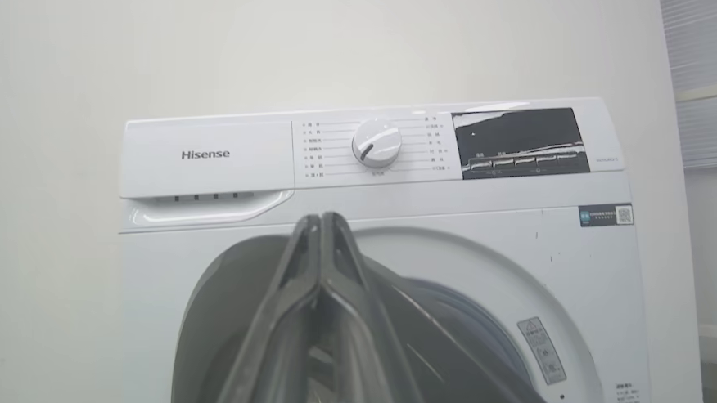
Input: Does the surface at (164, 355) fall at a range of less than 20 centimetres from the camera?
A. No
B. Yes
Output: A
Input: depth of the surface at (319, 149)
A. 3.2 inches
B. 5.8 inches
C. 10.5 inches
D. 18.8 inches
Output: D
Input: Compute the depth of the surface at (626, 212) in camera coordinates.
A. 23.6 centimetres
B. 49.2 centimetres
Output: B
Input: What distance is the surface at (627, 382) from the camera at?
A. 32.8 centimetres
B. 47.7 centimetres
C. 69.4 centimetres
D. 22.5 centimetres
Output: B
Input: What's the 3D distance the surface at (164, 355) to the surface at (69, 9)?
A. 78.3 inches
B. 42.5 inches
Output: B
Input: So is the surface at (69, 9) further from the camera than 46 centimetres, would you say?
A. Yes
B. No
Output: A
